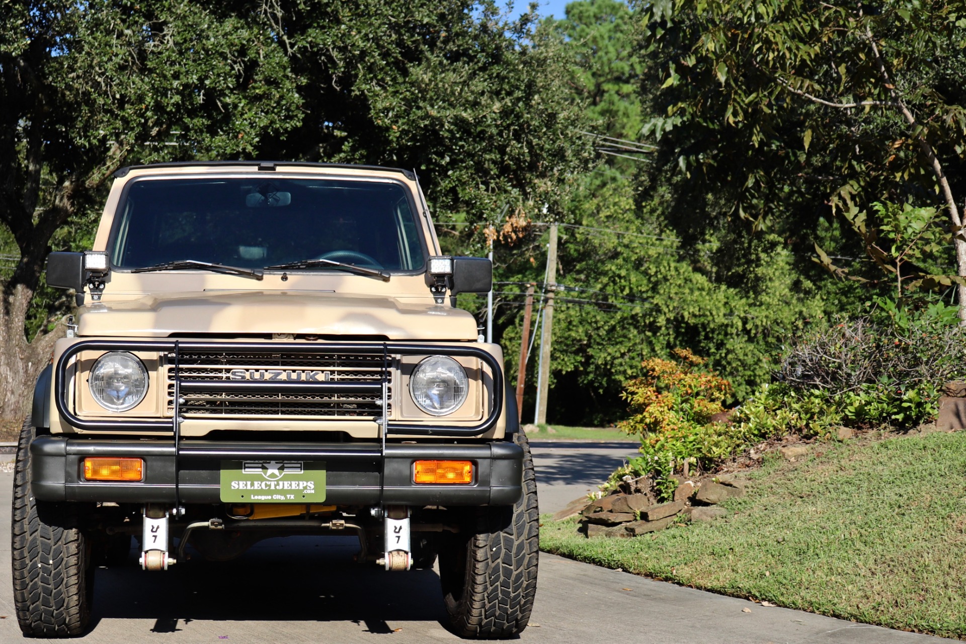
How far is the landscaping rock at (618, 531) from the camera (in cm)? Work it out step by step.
Opposite edges: (604, 534), (632, 534)
Physical size ≈ 22.5 cm
Size in pixels = 632 − 604 = 28 px
Focal length ≈ 1060 px
Distance from the camera = focal length × physical size ÷ size in pixels = 1060 × 22.5 ÷ 28 = 851.8 cm
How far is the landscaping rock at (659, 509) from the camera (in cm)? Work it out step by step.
Opposite edges: (640, 516), (684, 506)
Physical size ≈ 34.9 cm
Size in pixels = √((684 − 640)² + (516 − 506)²) = 45 px
Distance from the camera = focal length × physical size ÷ size in pixels = 1060 × 34.9 ÷ 45 = 822.1 cm
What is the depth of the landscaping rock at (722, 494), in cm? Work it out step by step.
Opposite edges: (699, 487), (743, 495)
Physical size ≈ 34.8 cm
Size in pixels = √((743 − 699)² + (495 − 487)²) = 45 px
Distance from the camera = focal length × physical size ÷ size in pixels = 1060 × 34.8 ÷ 45 = 819.7 cm
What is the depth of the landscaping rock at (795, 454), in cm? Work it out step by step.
Opposite edges: (780, 452), (808, 451)
Physical size ≈ 23.1 cm
Size in pixels = √((808 − 780)² + (452 − 451)²) = 28 px
Distance from the camera = focal length × physical size ÷ size in pixels = 1060 × 23.1 ÷ 28 = 874.5 cm
